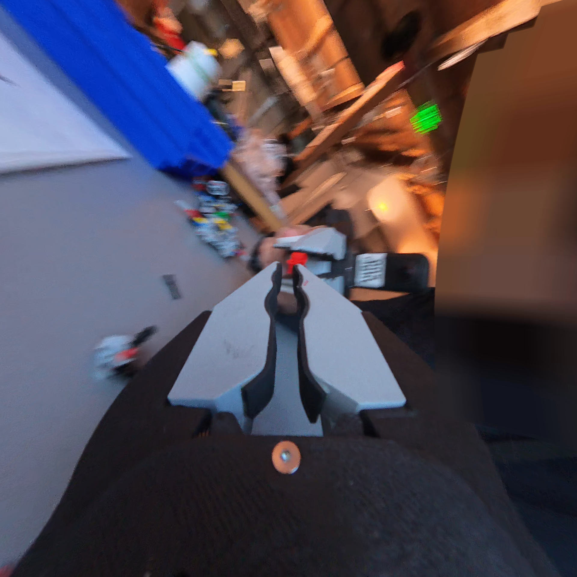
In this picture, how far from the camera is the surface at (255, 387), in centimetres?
6.9 centimetres
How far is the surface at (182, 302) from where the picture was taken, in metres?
0.223 metres
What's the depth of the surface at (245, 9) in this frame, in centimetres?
468.5 centimetres
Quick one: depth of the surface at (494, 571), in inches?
1.5 inches
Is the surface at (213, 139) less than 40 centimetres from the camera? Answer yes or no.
no
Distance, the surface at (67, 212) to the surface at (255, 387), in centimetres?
20.9 centimetres
